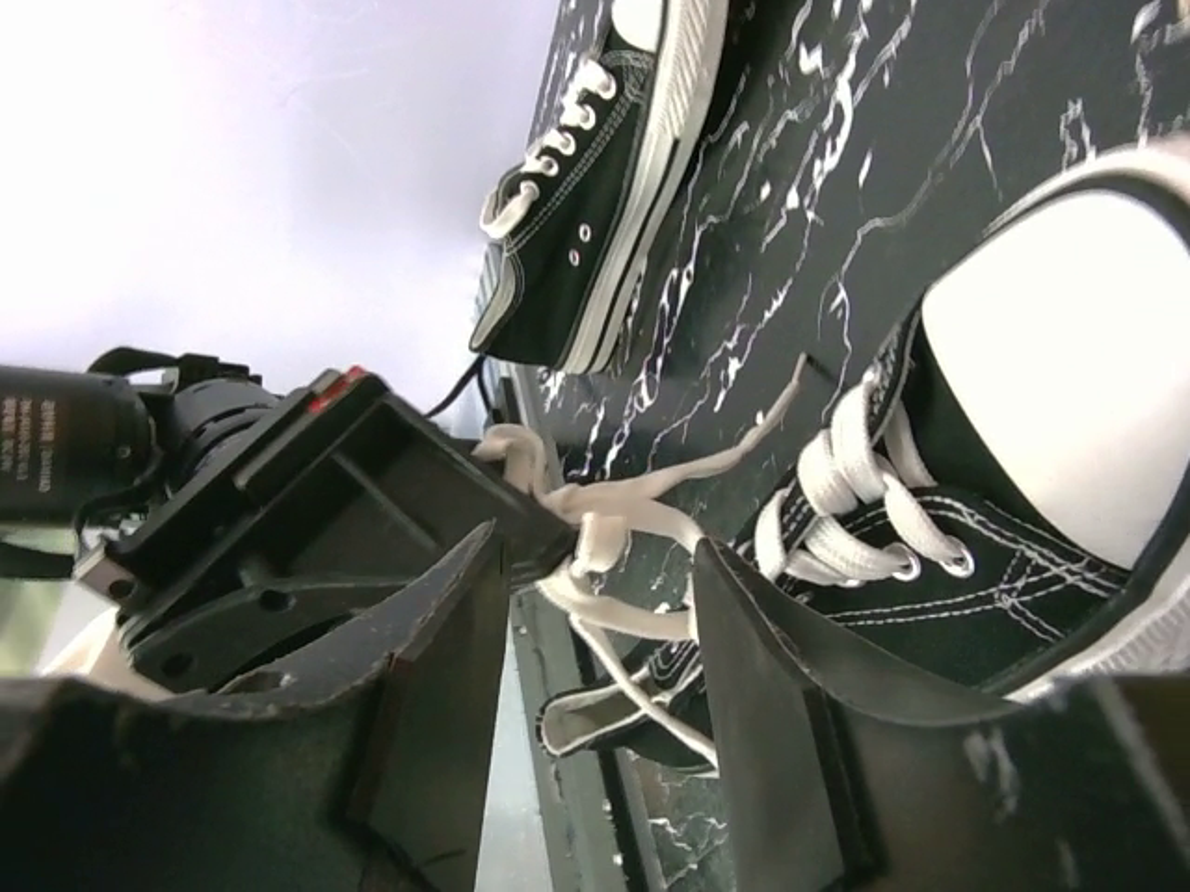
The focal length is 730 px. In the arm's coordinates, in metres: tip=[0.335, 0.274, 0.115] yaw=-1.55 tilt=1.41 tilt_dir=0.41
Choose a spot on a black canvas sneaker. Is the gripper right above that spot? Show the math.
Black canvas sneaker: at (980, 515)
Going straight down, the gripper lands at: (805, 559)
Offset right in the picture ~ 0.041 m
Offset up in the picture ~ 0.003 m
Picture right, in the arm's axes = (cos(yaw), sin(yaw)) = (cos(-1.55), sin(-1.55)) = (0.021, -1.000)
Picture up, in the arm's axes = (-sin(yaw), cos(yaw)) = (1.000, 0.021)
Move = offset right * picture right + offset up * picture up = 0.041 * (0.021, -1.000) + 0.003 * (1.000, 0.021) = (0.004, -0.041) m
New position = tip + move = (0.335, 0.274) + (0.004, -0.041) = (0.339, 0.233) m
Length of the move = sqrt(0.004**2 + (-0.041)**2) = 0.041 m
Lined up (within 0.02 m)? 0.041 >= 0.02, so no
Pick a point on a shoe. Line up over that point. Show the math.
Shoe: at (571, 218)
Going straight down, the gripper lands at: (805, 559)
Offset right in the picture ~ -0.170 m
Offset up in the picture ~ 0.198 m
Picture right, in the arm's axes = (cos(yaw), sin(yaw)) = (cos(-1.55), sin(-1.55)) = (0.021, -1.000)
Picture up, in the arm's axes = (-sin(yaw), cos(yaw)) = (1.000, 0.021)
Move = offset right * picture right + offset up * picture up = -0.170 * (0.021, -1.000) + 0.198 * (1.000, 0.021) = (0.194, 0.174) m
New position = tip + move = (0.335, 0.274) + (0.194, 0.174) = (0.529, 0.448) m
Length of the move = sqrt(0.194**2 + 0.174**2) = 0.261 m
Lined up already (within 0.02 m)? 0.261 >= 0.02, so no
